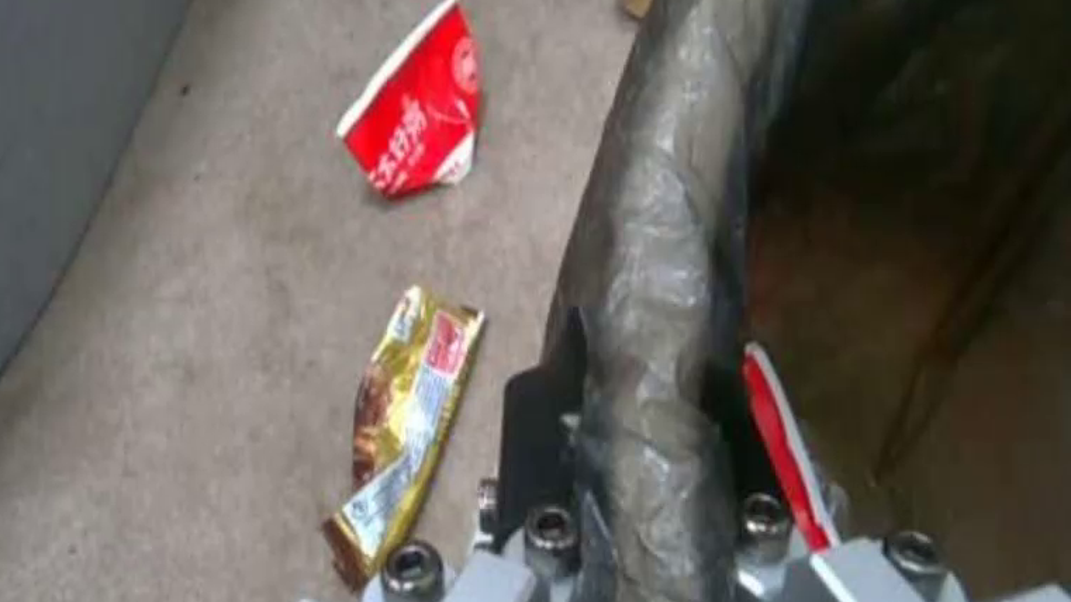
Input: Okay, and how long is the crushed red cup at (407,128) (cm)?
Output: 14.6
Input: Estimate how far from the lens the yellow wrapper at (411,386) is. Give it in cm.
Output: 51.4
Input: how far apart the yellow wrapper at (411,386) and the crushed red cup at (407,128)
Give it in cm.
Output: 20.7
Input: how wide the yellow wrapper at (411,386) is (cm)?
Output: 6.3
Input: Checking: how far is the crushed red cup at (407,128) from my camera right now (cm)?
Output: 62.5
